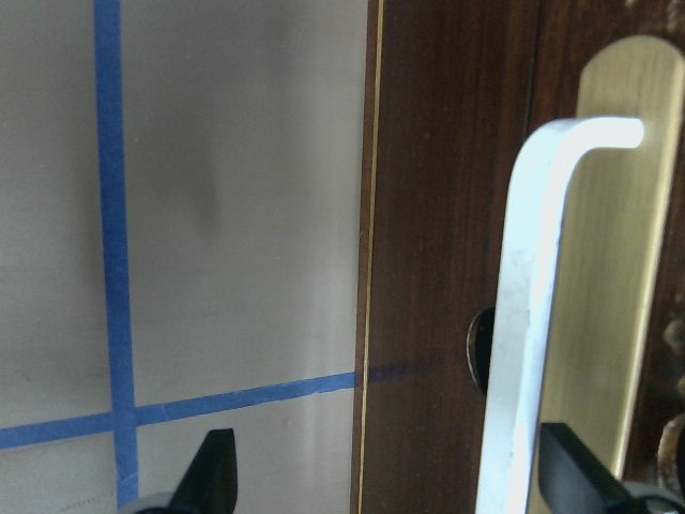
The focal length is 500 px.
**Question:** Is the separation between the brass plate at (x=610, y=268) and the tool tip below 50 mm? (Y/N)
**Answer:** N.

